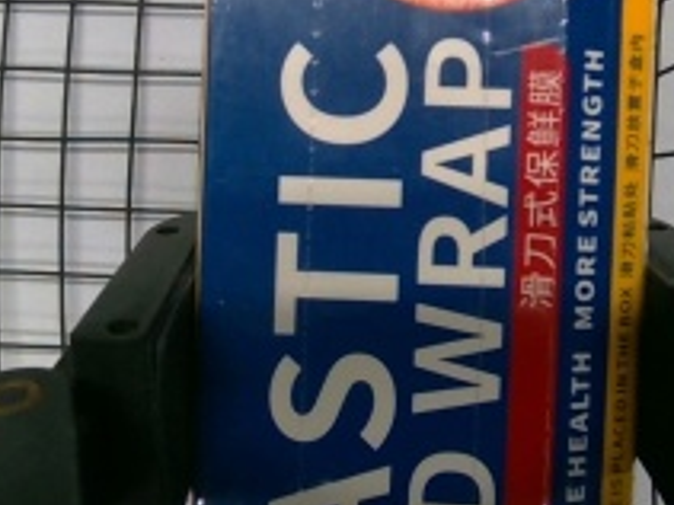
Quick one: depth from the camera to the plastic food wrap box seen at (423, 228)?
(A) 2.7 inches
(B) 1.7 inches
A
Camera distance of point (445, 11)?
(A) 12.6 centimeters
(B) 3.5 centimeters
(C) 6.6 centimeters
C
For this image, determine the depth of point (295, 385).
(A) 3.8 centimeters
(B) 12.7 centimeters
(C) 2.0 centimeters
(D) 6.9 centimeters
D
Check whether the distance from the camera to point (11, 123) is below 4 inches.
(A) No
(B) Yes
A
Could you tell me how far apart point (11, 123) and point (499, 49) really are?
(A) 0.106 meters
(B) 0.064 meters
A
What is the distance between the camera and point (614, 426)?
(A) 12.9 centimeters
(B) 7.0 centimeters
B
